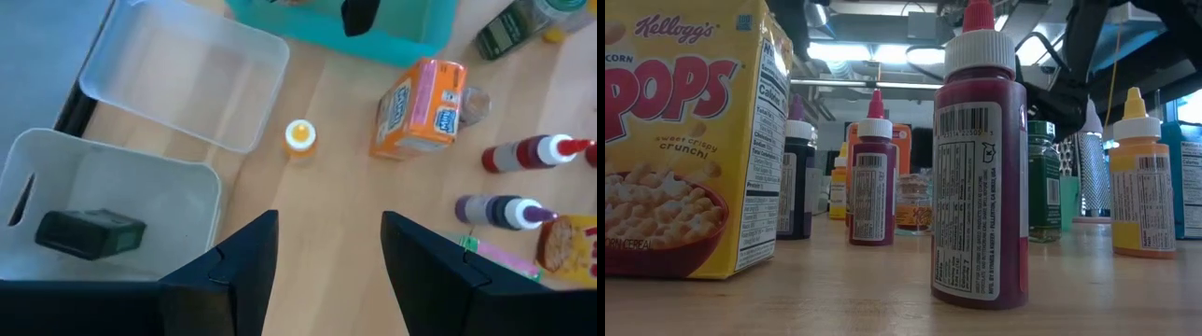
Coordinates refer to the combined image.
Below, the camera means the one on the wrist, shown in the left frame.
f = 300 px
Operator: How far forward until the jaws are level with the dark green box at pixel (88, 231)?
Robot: 5.4 inches
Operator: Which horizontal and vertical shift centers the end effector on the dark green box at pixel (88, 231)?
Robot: 7.9 inches to the left, 3.5 inches down
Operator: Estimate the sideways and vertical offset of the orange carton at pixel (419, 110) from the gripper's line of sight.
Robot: 3.4 inches to the right, 0.7 inches up
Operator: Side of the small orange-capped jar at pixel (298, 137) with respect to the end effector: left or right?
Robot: left
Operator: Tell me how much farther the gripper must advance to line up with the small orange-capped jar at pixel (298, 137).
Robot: 6.5 inches
